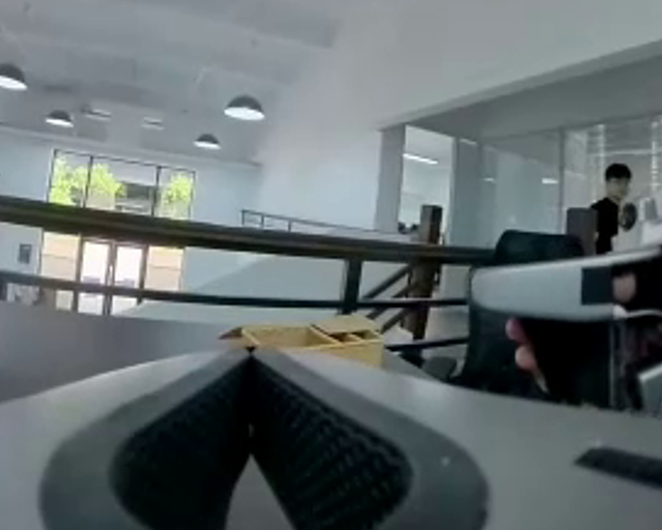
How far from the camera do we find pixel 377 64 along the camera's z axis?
149.32 inches

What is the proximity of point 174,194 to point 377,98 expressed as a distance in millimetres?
3152

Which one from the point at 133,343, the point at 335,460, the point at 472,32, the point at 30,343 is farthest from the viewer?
the point at 472,32

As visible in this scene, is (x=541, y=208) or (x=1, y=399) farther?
(x=541, y=208)

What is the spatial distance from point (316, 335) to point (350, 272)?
1.752ft

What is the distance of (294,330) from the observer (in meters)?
0.842

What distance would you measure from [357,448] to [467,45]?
344.7cm

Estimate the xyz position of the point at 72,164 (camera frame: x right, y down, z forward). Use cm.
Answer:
(-377.5, -132.7, 440.0)

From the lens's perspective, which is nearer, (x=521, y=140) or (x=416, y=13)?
(x=416, y=13)

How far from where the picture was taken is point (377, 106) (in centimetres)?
388.8

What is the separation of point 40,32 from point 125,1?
5.630ft

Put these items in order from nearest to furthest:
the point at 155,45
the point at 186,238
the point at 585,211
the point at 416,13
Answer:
the point at 186,238, the point at 585,211, the point at 416,13, the point at 155,45

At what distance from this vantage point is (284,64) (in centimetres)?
495.1

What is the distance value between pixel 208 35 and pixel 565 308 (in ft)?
17.366

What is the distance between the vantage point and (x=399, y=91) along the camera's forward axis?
11.693ft

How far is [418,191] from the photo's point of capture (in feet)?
16.402

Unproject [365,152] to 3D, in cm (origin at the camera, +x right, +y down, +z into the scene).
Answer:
(43.2, -129.8, 425.5)

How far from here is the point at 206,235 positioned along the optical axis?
3.422ft

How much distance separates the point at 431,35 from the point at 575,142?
2.107 meters

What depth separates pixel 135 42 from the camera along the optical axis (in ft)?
13.370

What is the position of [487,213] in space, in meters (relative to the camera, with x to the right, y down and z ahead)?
(2.089, -0.611, 4.908)

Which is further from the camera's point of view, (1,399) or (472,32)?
(472,32)

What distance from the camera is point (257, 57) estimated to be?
474.1 cm
